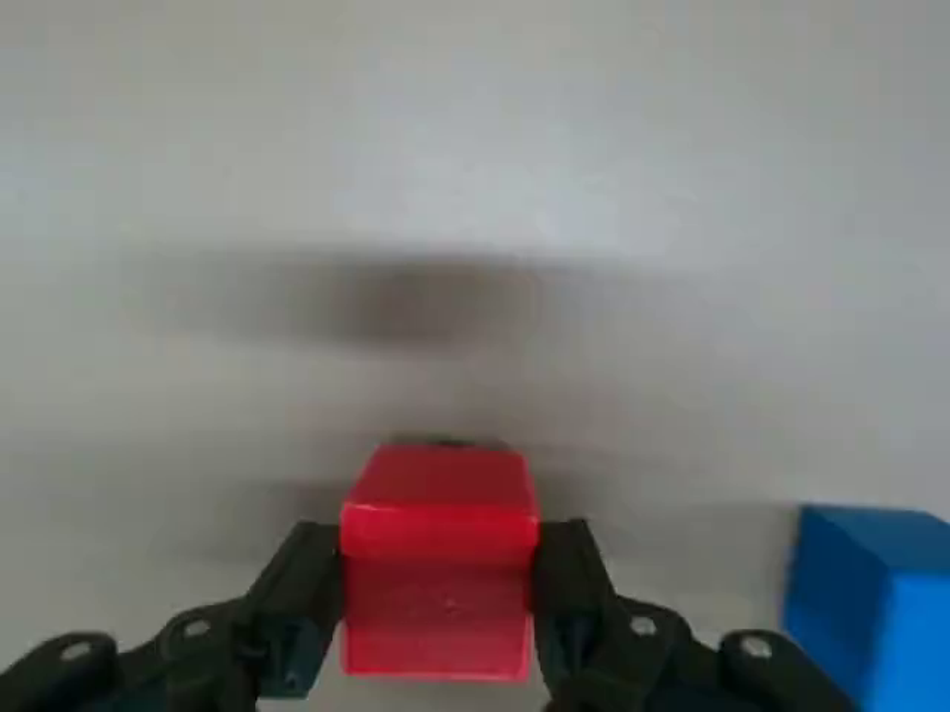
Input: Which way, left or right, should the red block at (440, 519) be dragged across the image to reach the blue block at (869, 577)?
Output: Right
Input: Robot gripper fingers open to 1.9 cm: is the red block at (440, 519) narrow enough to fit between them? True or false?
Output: False
